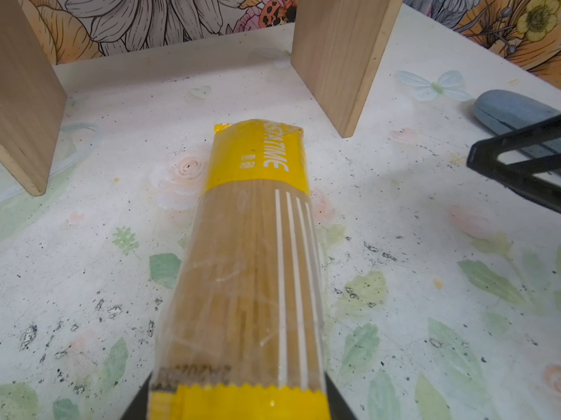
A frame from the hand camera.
what depth is the surface at (57, 98) at
(Unit: centimeters) Tell me briefly.
The surface at (57, 98) lies at roughly 35.0 cm from the camera.
What is the depth value of the surface at (410, 62)? (Unit: centimeters) Tell me briefly.
The estimated depth of the surface at (410, 62) from the camera is 51.4 cm.
Answer this for the image: the surface at (556, 196) closer to the camera than the surface at (354, 164)?
Yes.
From where this photo was taken, how far away is the surface at (549, 373)? (Unit: centimeters) Tell me briefly.
The surface at (549, 373) has a depth from the camera of 24.0 cm.
The surface at (410, 62) to the surface at (469, 25), how far? (Unit: centimeters) Tell me briefly.
Measured in 3D, the distance from the surface at (410, 62) to the surface at (469, 25) is 24.3 cm.
what is distance of the surface at (105, 201) to the camera
(Unit: centimeters) Tell me briefly.
From the lens, the surface at (105, 201) is about 28.0 cm away.
